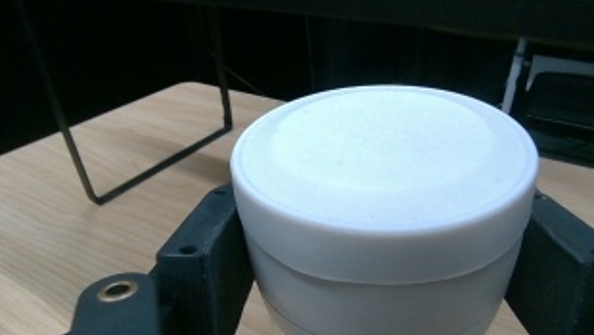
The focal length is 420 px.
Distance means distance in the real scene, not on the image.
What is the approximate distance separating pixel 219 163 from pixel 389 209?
15.35 inches

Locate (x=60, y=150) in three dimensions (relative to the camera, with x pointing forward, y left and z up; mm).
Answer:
(475, 254, 18)

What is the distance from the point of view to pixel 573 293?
6.5cm

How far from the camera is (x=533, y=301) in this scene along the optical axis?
77 mm

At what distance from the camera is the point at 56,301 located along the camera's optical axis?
0.294 metres

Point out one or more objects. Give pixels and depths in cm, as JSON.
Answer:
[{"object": "jar", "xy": [384, 238], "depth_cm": 5.8}]

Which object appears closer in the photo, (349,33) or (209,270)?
(209,270)

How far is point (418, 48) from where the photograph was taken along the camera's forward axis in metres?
2.100

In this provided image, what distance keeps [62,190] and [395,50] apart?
6.724ft

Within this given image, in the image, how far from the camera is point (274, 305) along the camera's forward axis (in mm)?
78

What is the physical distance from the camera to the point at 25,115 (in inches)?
48.99

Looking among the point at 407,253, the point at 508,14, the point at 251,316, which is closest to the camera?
the point at 407,253

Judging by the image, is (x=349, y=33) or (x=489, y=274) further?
(x=349, y=33)

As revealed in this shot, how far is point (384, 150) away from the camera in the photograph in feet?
0.248

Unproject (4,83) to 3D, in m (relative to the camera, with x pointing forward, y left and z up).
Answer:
(1.186, 0.772, 0.223)

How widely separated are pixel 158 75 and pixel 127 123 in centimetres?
108.5

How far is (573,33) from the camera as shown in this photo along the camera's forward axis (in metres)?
0.131

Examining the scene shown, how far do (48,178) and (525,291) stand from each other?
0.449 metres
